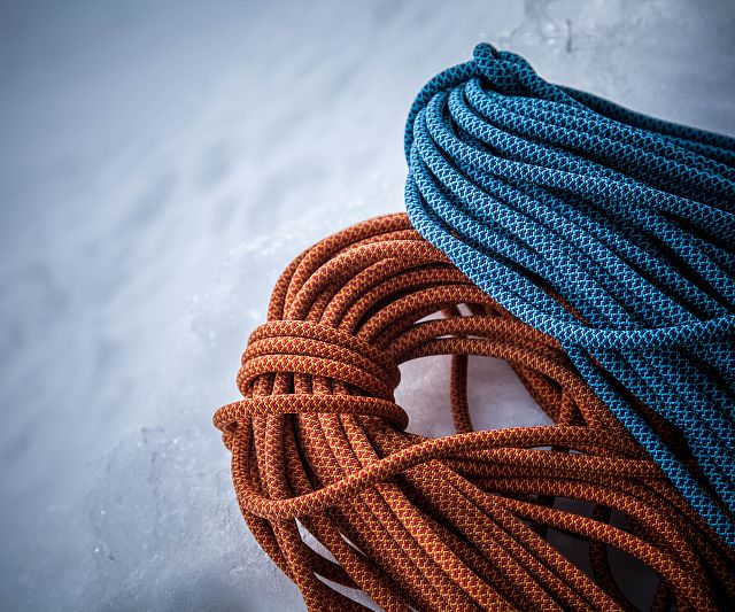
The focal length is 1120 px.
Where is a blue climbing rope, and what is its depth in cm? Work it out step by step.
Position in the image: (595, 247)
Edges: (457, 68), (733, 543)
Span in the image = sqrt((733 - 457)**2 + (543 - 68)**2) = 549 px
Actual span ~ 25.3 cm
Depth = focal length * actual span / span in the image = 1120 * 25.3 / 549 = 51.6 cm
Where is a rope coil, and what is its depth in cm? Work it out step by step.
Position in the image: (448, 481)
Edges: (250, 339), (724, 605)
Span in the image = sqrt((724 - 250)**2 + (605 - 339)**2) = 544 px
Actual span ~ 24.7 cm
Depth = focal length * actual span / span in the image = 1120 * 24.7 / 544 = 50.9 cm
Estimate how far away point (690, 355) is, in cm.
49.9
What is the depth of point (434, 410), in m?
0.593
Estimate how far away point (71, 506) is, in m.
0.628
